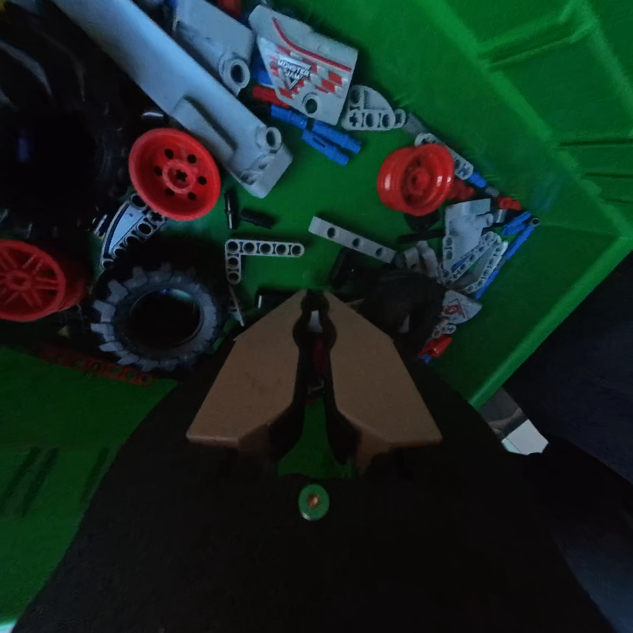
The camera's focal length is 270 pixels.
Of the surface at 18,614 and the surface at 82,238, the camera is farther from the surface at 82,238.
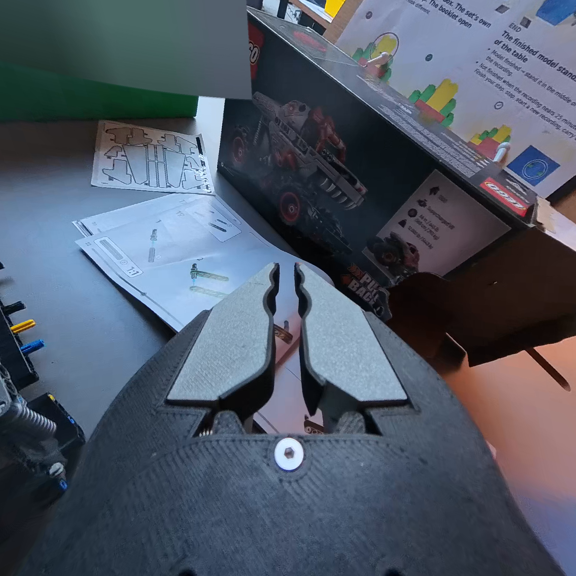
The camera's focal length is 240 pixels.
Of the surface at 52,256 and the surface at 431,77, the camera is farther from the surface at 431,77.
